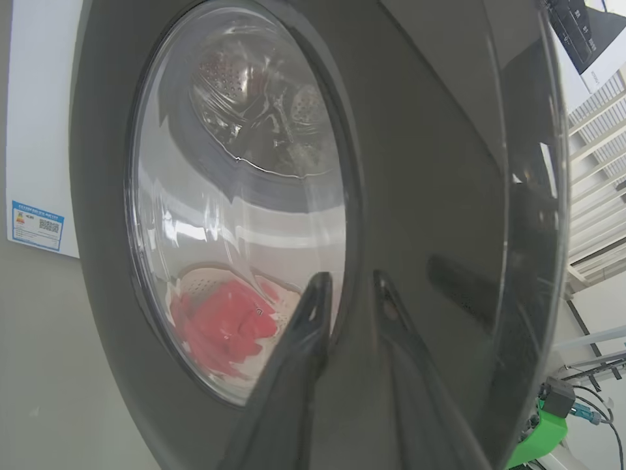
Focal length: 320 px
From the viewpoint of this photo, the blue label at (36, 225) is 480 millimeters away.
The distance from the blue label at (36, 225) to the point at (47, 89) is 214 millimeters.
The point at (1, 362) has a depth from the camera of 542 millimeters.
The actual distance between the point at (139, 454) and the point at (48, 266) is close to 354 millimeters.
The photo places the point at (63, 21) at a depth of 317 millimeters.
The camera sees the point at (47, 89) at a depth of 359 millimeters.
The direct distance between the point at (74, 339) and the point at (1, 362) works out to 102 millimeters.
